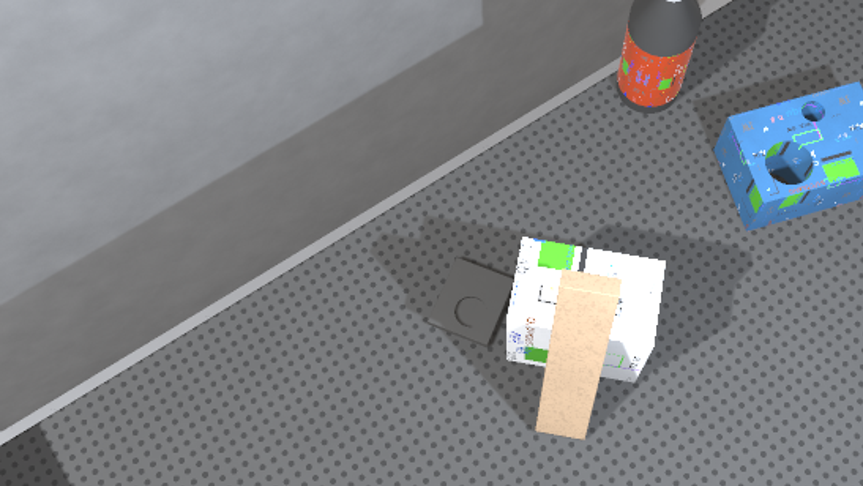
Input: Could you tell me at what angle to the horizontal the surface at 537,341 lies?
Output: 90°.
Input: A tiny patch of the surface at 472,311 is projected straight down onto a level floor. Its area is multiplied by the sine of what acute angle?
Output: 90°.
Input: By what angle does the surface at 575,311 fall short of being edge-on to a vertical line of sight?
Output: 20°.
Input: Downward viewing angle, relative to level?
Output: 69°.
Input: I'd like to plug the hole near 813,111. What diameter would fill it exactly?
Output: 22 millimetres.
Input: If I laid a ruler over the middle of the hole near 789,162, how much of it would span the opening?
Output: 45 millimetres.
